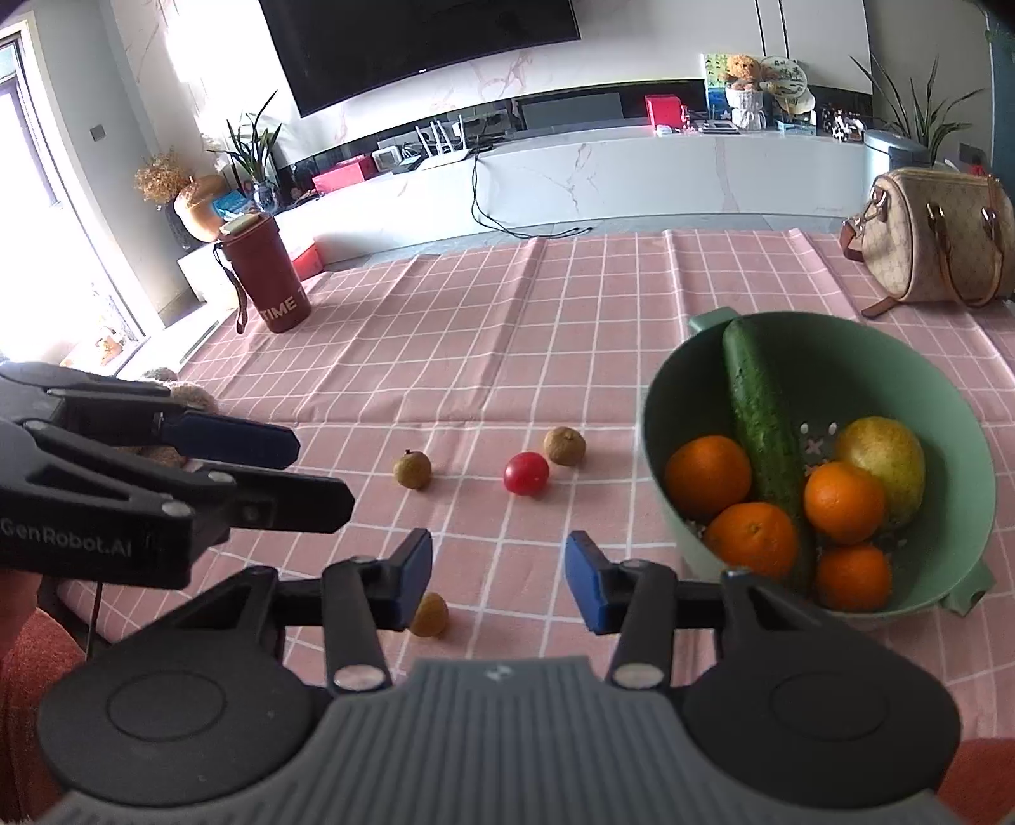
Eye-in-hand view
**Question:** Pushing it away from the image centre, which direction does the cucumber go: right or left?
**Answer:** right

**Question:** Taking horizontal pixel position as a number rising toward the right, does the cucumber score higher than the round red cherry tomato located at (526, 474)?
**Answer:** yes

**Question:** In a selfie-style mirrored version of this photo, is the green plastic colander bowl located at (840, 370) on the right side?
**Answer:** no

